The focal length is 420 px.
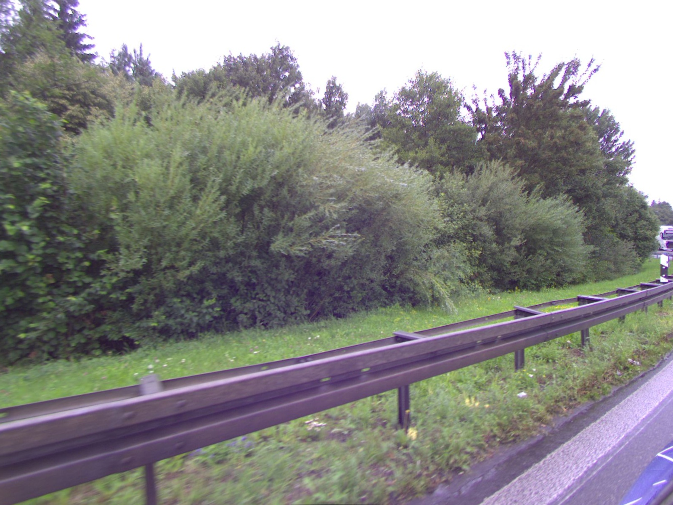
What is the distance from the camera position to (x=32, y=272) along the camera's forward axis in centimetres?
594

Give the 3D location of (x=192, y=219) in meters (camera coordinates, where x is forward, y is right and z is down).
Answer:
(6.22, -2.15, -0.47)

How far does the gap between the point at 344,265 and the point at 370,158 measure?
240cm

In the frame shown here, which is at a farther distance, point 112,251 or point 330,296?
point 330,296

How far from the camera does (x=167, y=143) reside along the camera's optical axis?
6.88m

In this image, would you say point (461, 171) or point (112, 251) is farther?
point (461, 171)

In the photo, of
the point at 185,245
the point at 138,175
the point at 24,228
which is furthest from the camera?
the point at 185,245

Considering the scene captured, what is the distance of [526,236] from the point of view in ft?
54.4

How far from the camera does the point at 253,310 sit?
326 inches

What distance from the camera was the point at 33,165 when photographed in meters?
5.95

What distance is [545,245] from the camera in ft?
55.1

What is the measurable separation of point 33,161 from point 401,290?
8430mm

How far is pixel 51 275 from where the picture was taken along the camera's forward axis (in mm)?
6358

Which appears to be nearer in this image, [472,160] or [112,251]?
[112,251]

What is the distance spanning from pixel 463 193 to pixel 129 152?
37.4 feet

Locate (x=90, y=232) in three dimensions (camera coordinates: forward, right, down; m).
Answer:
(6.70, -3.95, -0.30)

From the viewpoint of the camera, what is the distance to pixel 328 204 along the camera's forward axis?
763 centimetres

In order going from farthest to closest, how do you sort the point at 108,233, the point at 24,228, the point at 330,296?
1. the point at 330,296
2. the point at 108,233
3. the point at 24,228

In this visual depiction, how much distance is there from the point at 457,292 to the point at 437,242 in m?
2.97

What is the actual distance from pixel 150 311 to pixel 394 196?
5.33 metres

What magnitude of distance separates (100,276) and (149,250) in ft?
3.87

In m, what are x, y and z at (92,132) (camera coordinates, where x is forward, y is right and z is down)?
(6.58, -3.86, -1.83)

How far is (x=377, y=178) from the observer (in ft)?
25.7
